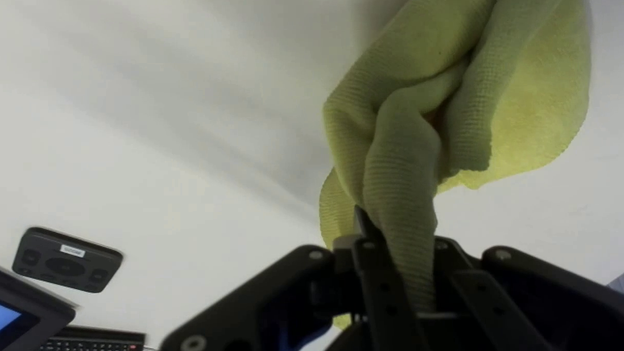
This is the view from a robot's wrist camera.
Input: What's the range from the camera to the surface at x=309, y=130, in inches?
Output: 10.1 inches
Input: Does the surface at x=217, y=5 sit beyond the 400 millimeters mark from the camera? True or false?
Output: false
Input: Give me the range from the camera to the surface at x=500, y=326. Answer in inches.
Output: 3.3 inches
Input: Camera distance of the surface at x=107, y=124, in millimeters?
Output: 254 millimeters
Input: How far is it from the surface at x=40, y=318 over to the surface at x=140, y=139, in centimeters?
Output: 28.7 centimeters
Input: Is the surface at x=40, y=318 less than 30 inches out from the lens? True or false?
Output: true
